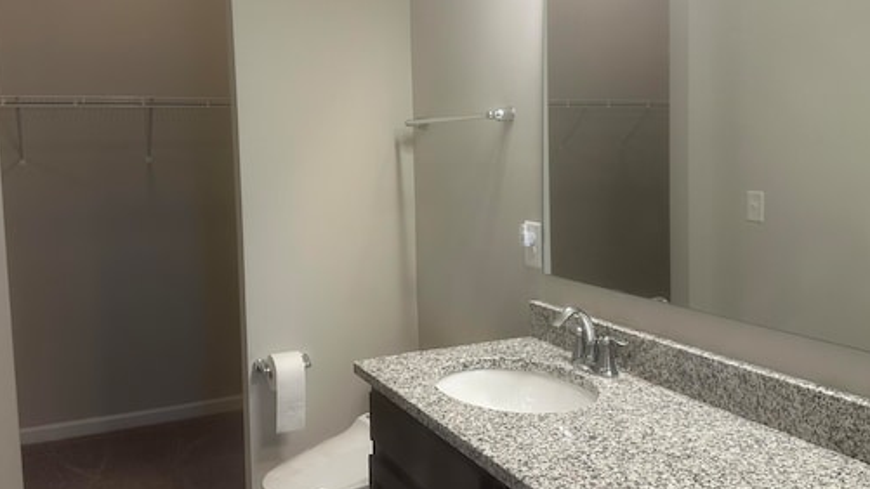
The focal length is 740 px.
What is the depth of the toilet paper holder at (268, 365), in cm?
250.2
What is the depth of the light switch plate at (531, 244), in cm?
206.3
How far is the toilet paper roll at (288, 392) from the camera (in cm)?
245.1
